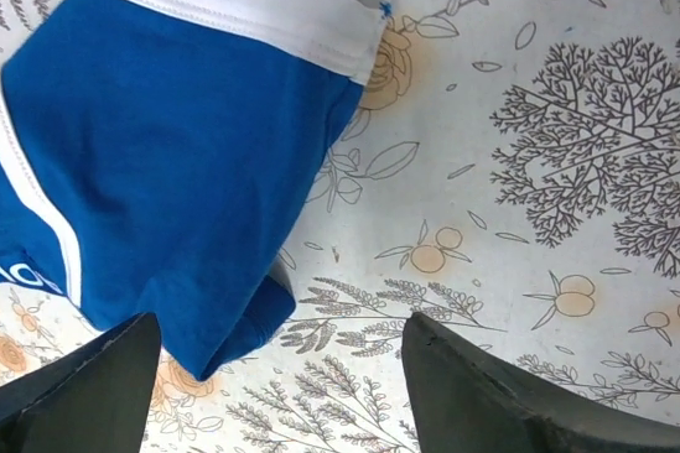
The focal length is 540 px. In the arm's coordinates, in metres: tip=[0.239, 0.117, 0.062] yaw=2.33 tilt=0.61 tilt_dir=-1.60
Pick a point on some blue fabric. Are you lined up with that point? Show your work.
Blue fabric: at (178, 124)
Where the gripper would land if it went straight down: (351, 241)
Offset right in the image: about -0.048 m
Offset up in the image: about 0.045 m
Image right, in the arm's axes = (cos(yaw), sin(yaw)) = (cos(2.33), sin(2.33)) = (-0.688, 0.725)
Image up, in the arm's axes = (-sin(yaw), cos(yaw)) = (-0.725, -0.688)
Move = offset right * image right + offset up * image up = -0.048 * (-0.688, 0.725) + 0.045 * (-0.725, -0.688) = (0.000, -0.066) m
New position = tip + move = (0.239, 0.117) + (0.000, -0.066) = (0.239, 0.051) m
Length of the move = sqrt(0.000^2 + (-0.066)^2) = 0.066 m
Lined up (within 0.02 m)? 0.066 >= 0.02, so no
